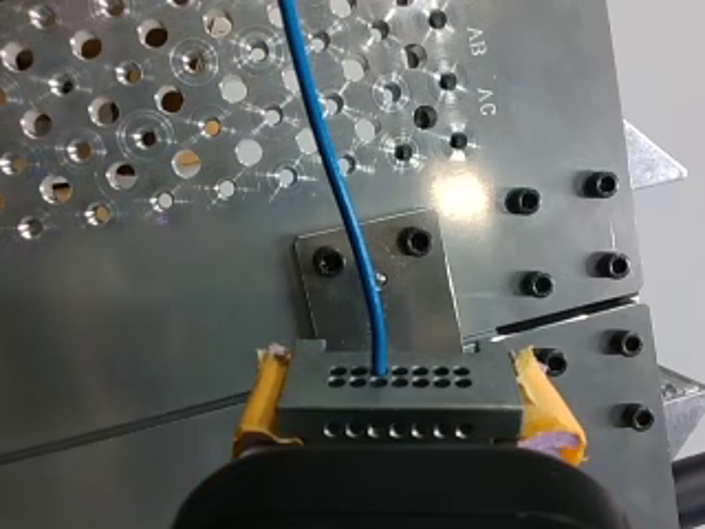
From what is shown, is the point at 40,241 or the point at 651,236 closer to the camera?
the point at 40,241

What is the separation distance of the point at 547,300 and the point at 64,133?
0.558ft

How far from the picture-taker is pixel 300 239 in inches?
8.69

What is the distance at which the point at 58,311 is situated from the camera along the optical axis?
21.5 centimetres

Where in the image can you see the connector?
[402,404]

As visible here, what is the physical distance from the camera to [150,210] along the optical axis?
0.216 metres

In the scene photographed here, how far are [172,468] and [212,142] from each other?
109 millimetres

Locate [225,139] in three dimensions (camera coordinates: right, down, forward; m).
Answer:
(-0.040, -0.040, 0.217)

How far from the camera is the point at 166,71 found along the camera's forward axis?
21.2cm

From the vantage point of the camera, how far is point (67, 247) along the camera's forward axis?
0.213m

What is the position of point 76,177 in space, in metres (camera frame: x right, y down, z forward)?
(-0.085, -0.027, 0.211)

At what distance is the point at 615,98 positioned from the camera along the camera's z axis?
234 millimetres

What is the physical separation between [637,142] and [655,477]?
13.1 centimetres

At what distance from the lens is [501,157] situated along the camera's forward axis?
0.230 meters

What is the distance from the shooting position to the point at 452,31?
223mm

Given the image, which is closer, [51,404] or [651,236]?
[51,404]

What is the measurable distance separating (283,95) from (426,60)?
1.94 inches

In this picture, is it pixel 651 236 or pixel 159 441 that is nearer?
pixel 159 441
